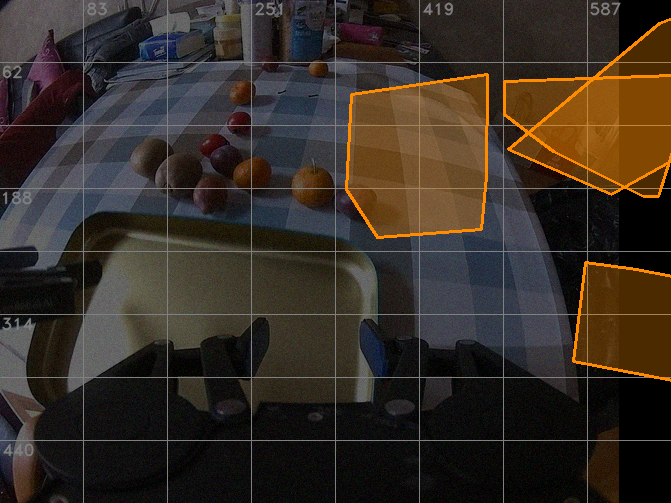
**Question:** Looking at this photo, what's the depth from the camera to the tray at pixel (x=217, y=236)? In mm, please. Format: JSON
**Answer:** {"result_mm": 253}

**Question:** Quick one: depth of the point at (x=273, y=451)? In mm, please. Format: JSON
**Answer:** {"result_mm": 44}

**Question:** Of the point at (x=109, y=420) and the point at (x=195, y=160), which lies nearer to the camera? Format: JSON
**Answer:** {"result": "point at (x=109, y=420)"}

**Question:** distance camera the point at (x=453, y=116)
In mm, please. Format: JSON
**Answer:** {"result_mm": 435}

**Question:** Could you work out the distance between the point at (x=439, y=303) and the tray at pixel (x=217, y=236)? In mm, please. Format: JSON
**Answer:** {"result_mm": 212}

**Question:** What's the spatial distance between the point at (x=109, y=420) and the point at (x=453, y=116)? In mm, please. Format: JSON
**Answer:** {"result_mm": 564}

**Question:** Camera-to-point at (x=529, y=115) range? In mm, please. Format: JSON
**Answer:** {"result_mm": 1390}

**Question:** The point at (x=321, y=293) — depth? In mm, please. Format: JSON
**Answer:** {"result_mm": 244}

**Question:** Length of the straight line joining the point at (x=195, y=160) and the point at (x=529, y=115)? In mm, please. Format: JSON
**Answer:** {"result_mm": 2092}

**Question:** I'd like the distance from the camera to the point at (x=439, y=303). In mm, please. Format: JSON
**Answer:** {"result_mm": 246}

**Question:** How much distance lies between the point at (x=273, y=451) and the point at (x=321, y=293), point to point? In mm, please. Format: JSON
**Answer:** {"result_mm": 200}

